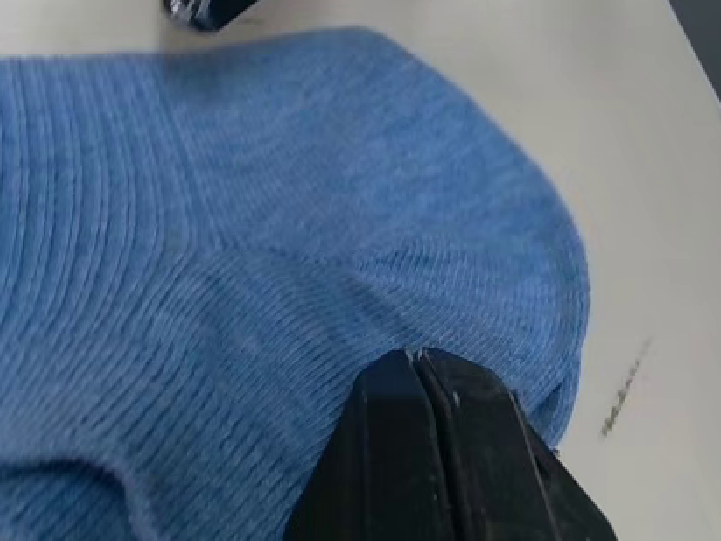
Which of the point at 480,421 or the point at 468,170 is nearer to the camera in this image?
the point at 480,421

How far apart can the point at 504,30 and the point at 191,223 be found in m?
0.095

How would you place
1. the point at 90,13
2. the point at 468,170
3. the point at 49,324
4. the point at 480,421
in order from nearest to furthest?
the point at 480,421, the point at 49,324, the point at 468,170, the point at 90,13

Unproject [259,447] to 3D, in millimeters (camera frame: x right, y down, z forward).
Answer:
(-12, 21, 81)

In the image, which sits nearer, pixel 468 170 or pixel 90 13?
pixel 468 170

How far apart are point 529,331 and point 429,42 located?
3.21 inches

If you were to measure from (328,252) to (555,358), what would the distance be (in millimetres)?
38

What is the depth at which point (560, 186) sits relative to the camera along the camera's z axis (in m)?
0.134

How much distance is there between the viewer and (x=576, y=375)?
0.353 feet

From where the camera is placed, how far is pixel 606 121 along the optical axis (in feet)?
0.479

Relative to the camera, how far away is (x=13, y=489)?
0.227ft

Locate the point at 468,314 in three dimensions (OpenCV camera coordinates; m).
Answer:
(0.016, 0.007, 0.104)

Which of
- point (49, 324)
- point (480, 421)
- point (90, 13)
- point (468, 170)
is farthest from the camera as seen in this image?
point (90, 13)

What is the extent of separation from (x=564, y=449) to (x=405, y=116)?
64 mm

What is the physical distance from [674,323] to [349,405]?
7.0 centimetres

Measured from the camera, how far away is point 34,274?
0.312 feet

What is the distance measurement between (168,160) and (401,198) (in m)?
0.039

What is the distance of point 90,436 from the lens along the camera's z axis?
0.239ft

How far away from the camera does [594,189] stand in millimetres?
134

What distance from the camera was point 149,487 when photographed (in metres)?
0.071

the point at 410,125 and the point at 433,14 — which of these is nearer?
the point at 410,125

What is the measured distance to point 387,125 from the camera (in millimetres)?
125

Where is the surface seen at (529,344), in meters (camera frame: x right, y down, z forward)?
(0.025, 0.011, 0.102)
